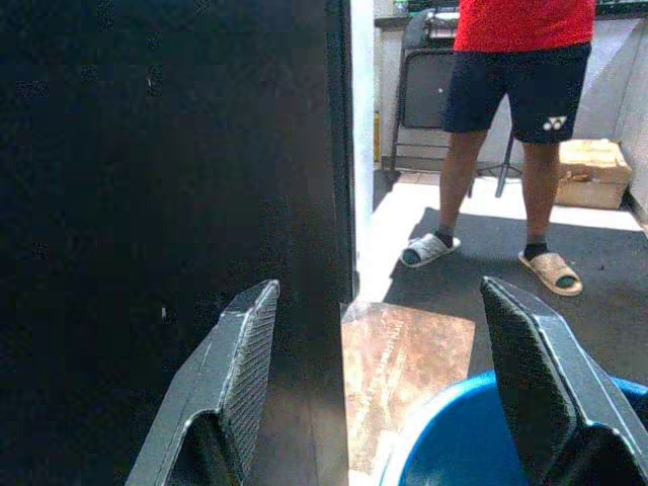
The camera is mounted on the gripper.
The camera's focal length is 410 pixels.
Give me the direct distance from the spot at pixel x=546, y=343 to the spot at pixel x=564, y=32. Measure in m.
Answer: Looks like 1.271 m.
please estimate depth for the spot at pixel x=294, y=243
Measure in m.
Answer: The depth is 0.292 m.
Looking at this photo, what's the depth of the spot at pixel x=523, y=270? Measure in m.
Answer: Close to 1.399 m.
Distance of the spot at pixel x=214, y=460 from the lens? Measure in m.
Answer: 0.072 m.
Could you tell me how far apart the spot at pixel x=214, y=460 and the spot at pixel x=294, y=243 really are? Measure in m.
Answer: 0.223 m
